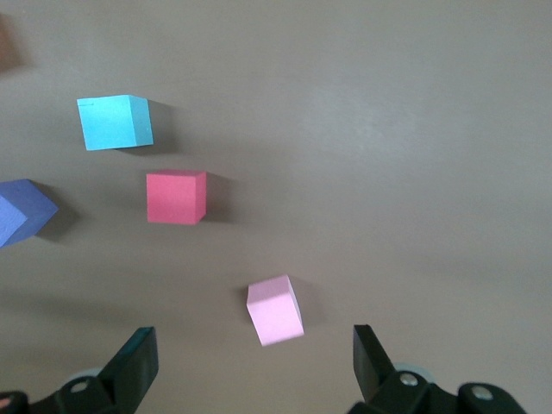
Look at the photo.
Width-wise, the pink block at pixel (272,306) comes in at 6 cm.
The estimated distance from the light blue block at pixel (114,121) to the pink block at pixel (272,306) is 30 cm.
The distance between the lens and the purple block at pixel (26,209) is 41 cm.
